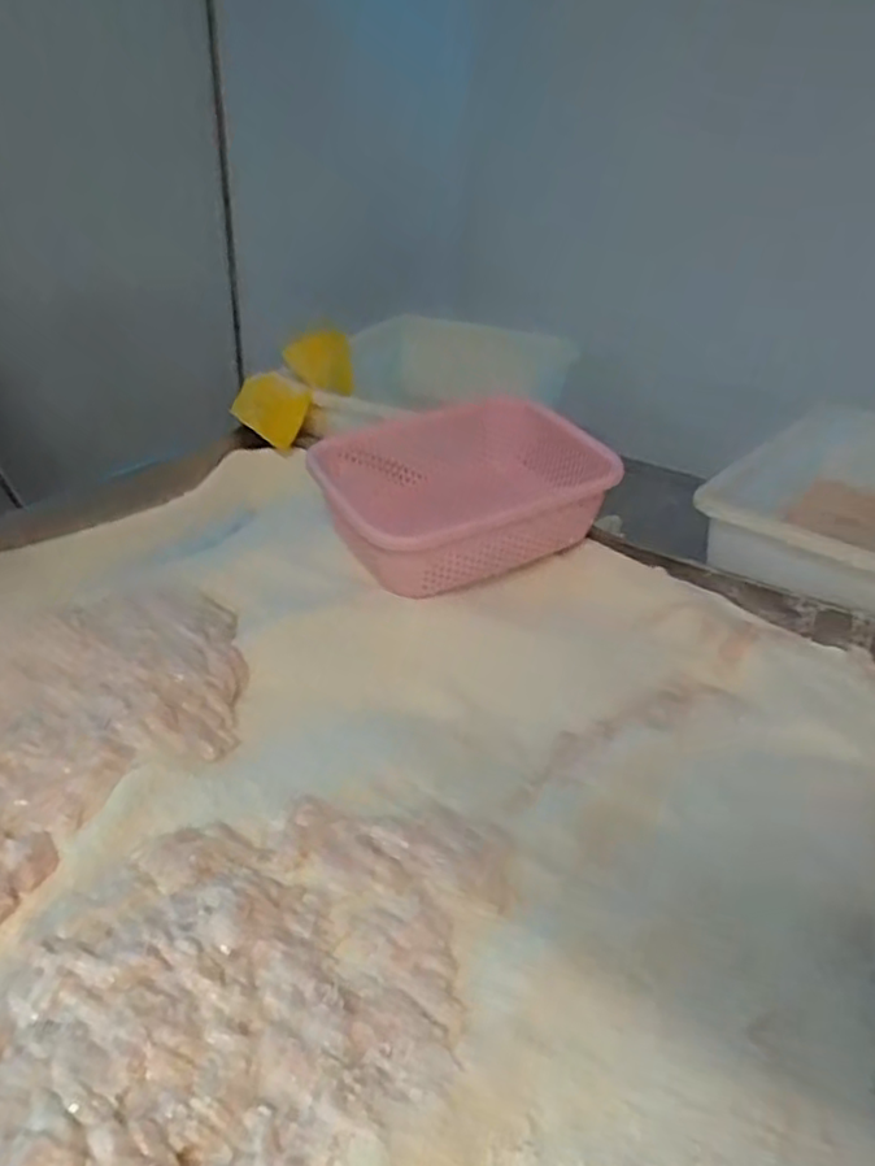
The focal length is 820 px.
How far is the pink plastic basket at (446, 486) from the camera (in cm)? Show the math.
Edge pixels: (342, 540), (620, 458)
Real size ~ 35.4 cm
Apparent size = sqrt((620 - 342)**2 + (540 - 458)**2) = 290 px
Depth = focal length * real size / apparent size = 820 * 35.4 / 290 = 100.1 cm
